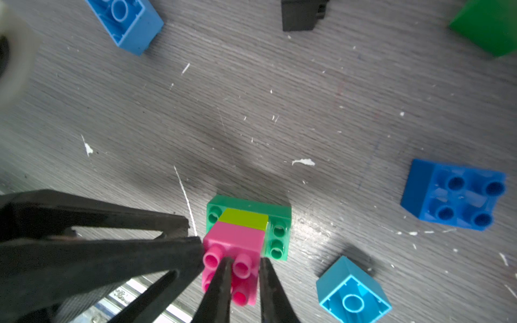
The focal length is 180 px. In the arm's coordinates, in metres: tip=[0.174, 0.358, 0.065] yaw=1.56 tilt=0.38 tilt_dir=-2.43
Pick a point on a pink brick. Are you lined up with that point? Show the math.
Pink brick: at (236, 241)
Going straight down, the gripper lands at: (250, 266)
Gap right in the image: about -0.008 m
Gap up in the image: about 0.011 m
Image right, in the arm's axes = (cos(yaw), sin(yaw)) = (cos(1.56), sin(1.56)) = (0.011, 1.000)
Image up, in the arm's axes = (-sin(yaw), cos(yaw)) = (-1.000, 0.011)
Move = gap right * image right + gap up * image up = -0.008 * (0.011, 1.000) + 0.011 * (-1.000, 0.011) = (-0.011, -0.008) m
Target = tip + move = (0.174, 0.358) + (-0.011, -0.008) = (0.163, 0.350) m
Length of the move = sqrt((-0.011)^2 + (-0.008)^2) = 0.014 m
Lined up (within 0.02 m)? 0.014 < 0.02, so yes
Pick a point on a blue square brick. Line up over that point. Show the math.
Blue square brick: at (451, 195)
Going straight down, the gripper lands at: (250, 266)
Gap right in the image: about 0.104 m
Gap up in the image: about 0.032 m
Image right, in the arm's axes = (cos(yaw), sin(yaw)) = (cos(1.56), sin(1.56)) = (0.011, 1.000)
Image up, in the arm's axes = (-sin(yaw), cos(yaw)) = (-1.000, 0.011)
Move = gap right * image right + gap up * image up = 0.104 * (0.011, 1.000) + 0.032 * (-1.000, 0.011) = (-0.031, 0.104) m
Target = tip + move = (0.174, 0.358) + (-0.031, 0.104) = (0.143, 0.462) m
Length of the move = sqrt((-0.031)^2 + 0.104^2) = 0.109 m
Lined up before the move (within 0.02 m)? 0.109 >= 0.02, so no
